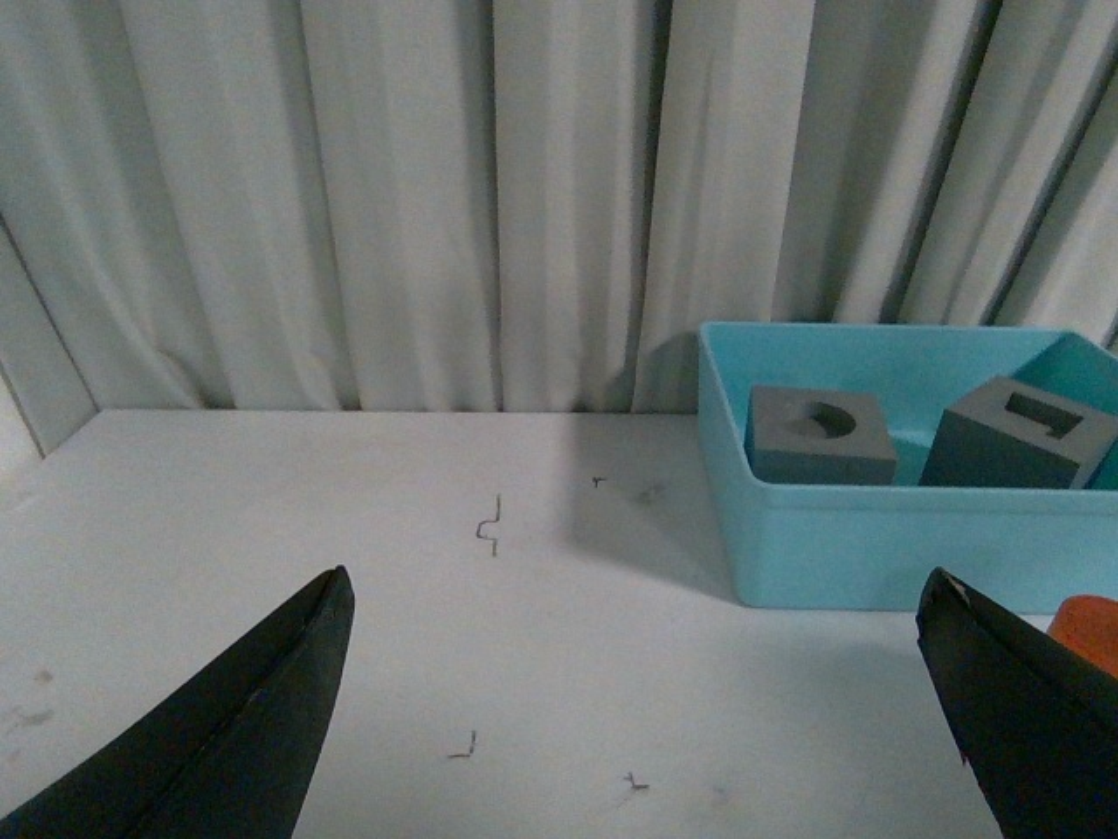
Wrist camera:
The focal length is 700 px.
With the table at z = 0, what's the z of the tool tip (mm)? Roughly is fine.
Roughly 266 mm.
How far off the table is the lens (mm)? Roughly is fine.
Roughly 338 mm.
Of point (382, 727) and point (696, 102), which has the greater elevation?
Point (696, 102).
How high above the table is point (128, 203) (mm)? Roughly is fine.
Roughly 198 mm.
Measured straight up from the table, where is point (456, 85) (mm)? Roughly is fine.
Roughly 282 mm.
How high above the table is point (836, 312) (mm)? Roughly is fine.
Roughly 104 mm.
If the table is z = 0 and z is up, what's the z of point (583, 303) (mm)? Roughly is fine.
Roughly 112 mm.
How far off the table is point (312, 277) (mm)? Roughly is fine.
Roughly 134 mm.
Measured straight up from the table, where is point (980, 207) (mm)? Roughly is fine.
Roughly 197 mm.
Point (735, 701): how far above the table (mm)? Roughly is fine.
Roughly 0 mm.
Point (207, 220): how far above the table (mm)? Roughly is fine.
Roughly 187 mm.
